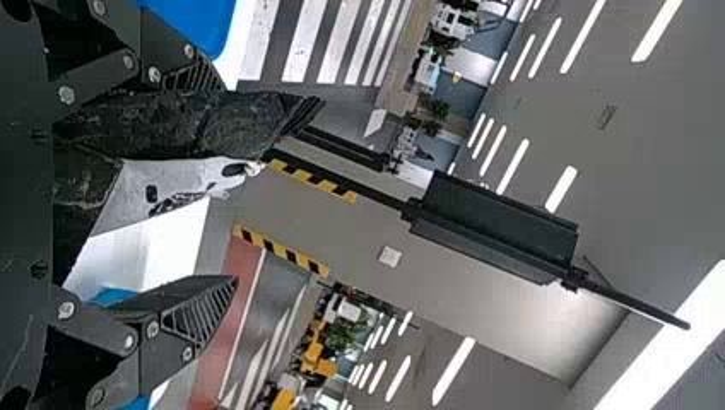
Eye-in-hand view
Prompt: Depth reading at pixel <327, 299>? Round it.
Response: 897 cm

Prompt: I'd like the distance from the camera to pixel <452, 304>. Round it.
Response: 245 cm

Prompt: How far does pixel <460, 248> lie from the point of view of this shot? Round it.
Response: 173 cm

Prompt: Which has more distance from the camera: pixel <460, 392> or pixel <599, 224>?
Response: pixel <460, 392>

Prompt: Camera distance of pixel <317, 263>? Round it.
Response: 256 cm

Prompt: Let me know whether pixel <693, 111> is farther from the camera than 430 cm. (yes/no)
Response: no

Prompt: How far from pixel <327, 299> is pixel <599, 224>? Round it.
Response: 696 cm

